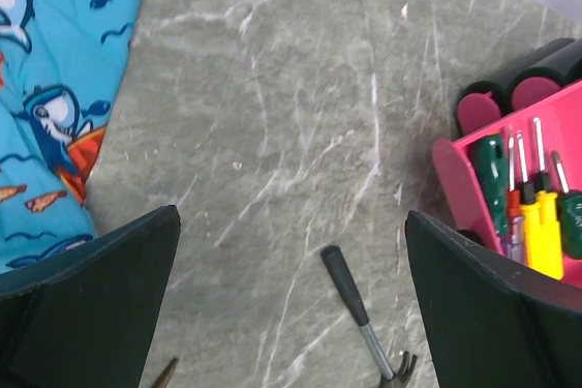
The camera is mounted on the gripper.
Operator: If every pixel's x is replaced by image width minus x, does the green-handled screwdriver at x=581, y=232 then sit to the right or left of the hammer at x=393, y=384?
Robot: left
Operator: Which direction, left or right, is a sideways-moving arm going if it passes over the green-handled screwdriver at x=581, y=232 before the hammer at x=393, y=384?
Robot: left
